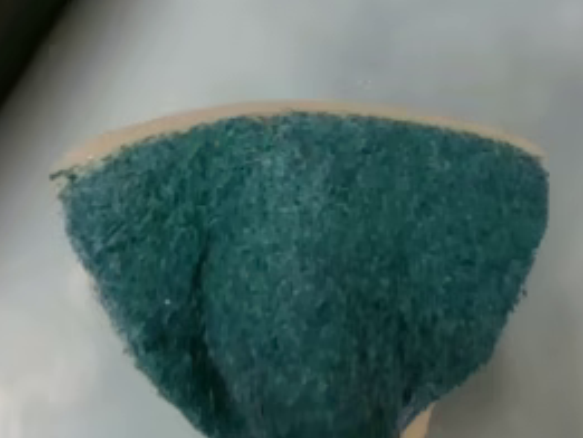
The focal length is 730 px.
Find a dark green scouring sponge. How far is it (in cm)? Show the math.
Location: (307, 242)
Endpoints: (189, 415), (546, 198)
Size in the image = sqrt((546 - 189)^2 + (415 - 198)^2) = 418 px
Physical size: about 4.9 cm
Depth = focal length * physical size / size in the image = 730 * 4.9 / 418 = 8.6 cm
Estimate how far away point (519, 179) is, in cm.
8.3
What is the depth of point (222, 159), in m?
0.080
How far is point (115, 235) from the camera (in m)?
0.079
